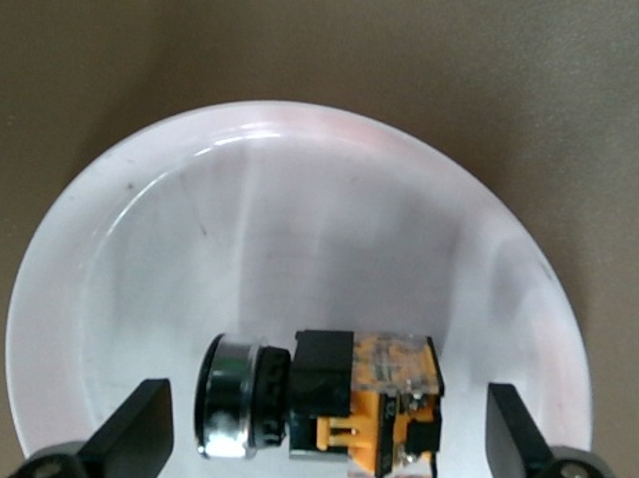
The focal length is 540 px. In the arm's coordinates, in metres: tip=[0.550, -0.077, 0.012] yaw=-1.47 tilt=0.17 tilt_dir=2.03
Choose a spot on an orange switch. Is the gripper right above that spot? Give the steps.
Orange switch: at (364, 410)
Spot straight below the gripper: (334, 395)
Error right in the image ~ 0.013 m
Error up in the image ~ 0.008 m (measured parallel to the ground, though from here the point appears below the landing spot)
Image right, in the arm's axes = (cos(yaw), sin(yaw)) = (cos(-1.47), sin(-1.47)) = (0.101, -0.995)
Image up, in the arm's axes = (-sin(yaw), cos(yaw)) = (0.995, 0.101)
Move = error right * image right + error up * image up = 0.013 * (0.101, -0.995) + 0.008 * (0.995, 0.101) = (0.009, -0.012) m
Target = tip + move = (0.550, -0.077) + (0.009, -0.012) = (0.559, -0.089) m
Length of the move = sqrt(0.009**2 + (-0.012)**2) = 0.015 m
Lined up (within 0.02 m)? 0.015 < 0.02, so yes
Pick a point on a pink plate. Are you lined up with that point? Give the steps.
Pink plate: at (271, 212)
Spot straight below the gripper: (334, 395)
Error right in the image ~ -0.022 m
Error up in the image ~ 0.054 m
Image right, in the arm's axes = (cos(yaw), sin(yaw)) = (cos(-1.47), sin(-1.47)) = (0.101, -0.995)
Image up, in the arm's axes = (-sin(yaw), cos(yaw)) = (0.995, 0.101)
Move = error right * image right + error up * image up = -0.022 * (0.101, -0.995) + 0.054 * (0.995, 0.101) = (0.052, 0.027) m
Target = tip + move = (0.550, -0.077) + (0.052, 0.027) = (0.602, -0.050) m
Length of the move = sqrt(0.052**2 + 0.027**2) = 0.059 m
Lined up (within 0.02 m)? 0.059 >= 0.02, so no
